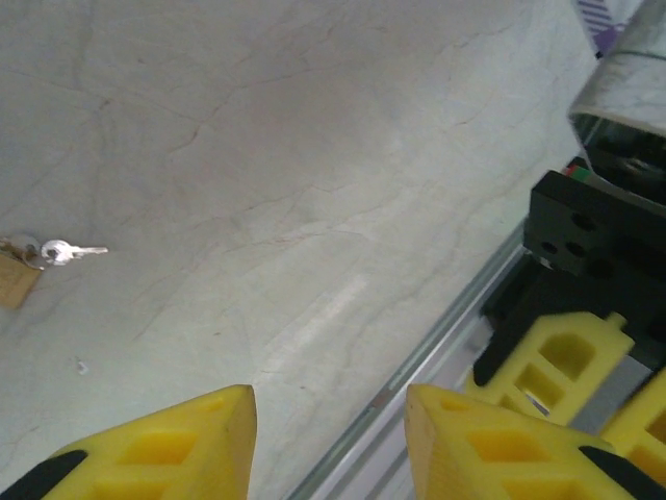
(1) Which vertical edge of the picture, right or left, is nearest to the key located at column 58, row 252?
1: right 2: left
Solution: 2
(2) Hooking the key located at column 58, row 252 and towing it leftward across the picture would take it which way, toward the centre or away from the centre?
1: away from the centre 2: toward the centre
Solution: 1
